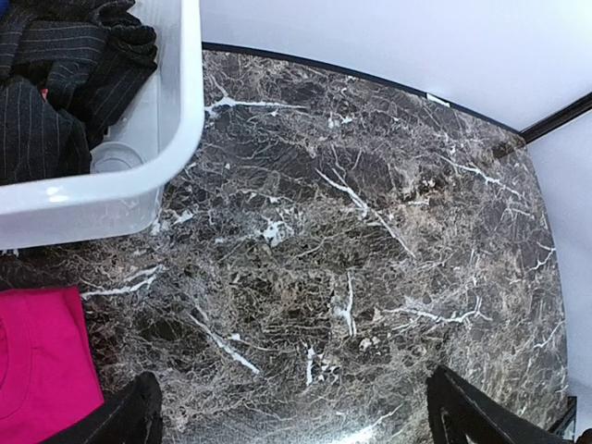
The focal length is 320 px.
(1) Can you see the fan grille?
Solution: No
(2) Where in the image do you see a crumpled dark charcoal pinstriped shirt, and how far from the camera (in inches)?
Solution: x=46, y=92, 7.2 inches
